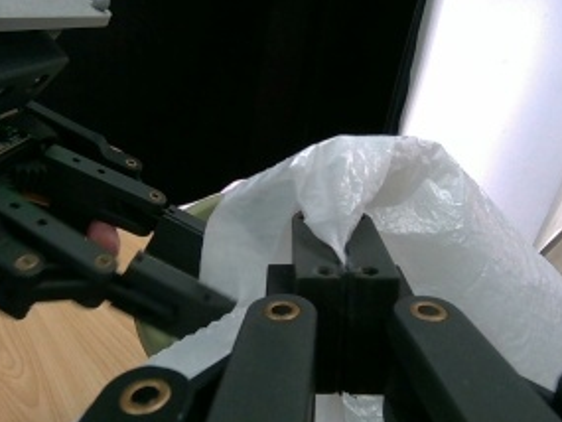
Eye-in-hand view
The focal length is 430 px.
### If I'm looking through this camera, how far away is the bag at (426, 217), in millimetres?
155 mm

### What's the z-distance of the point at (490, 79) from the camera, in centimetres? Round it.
167 cm

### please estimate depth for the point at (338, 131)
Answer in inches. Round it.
65 in

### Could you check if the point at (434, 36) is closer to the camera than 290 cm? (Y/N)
Y

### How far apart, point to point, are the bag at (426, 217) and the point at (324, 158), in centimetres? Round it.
5 cm

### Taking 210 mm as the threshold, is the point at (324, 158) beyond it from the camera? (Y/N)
N

